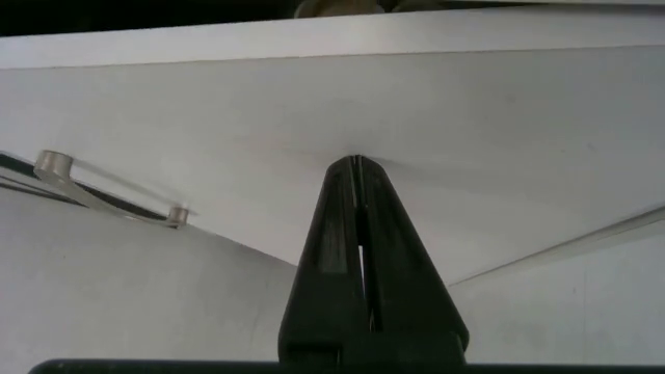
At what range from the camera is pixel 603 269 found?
73.0cm

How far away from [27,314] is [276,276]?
82.3cm

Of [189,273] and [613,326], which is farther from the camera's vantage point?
[189,273]

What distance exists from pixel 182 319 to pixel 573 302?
950 millimetres

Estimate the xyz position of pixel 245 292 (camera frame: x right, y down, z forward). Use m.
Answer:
(-0.220, 0.284, 0.893)

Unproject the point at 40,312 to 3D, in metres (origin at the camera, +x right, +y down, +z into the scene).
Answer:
(-0.883, 0.390, 1.032)

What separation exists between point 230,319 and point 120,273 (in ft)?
1.289

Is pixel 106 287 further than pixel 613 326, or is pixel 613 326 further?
pixel 106 287

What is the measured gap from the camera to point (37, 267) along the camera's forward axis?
1.086 metres

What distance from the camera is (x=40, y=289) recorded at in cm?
105.7

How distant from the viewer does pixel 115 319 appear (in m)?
0.961

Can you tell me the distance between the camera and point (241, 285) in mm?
901

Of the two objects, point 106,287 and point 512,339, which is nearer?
point 512,339

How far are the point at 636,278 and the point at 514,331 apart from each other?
0.278m

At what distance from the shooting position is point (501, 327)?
0.740 m

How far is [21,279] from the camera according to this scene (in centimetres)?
108.7

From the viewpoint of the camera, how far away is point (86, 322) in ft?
3.216
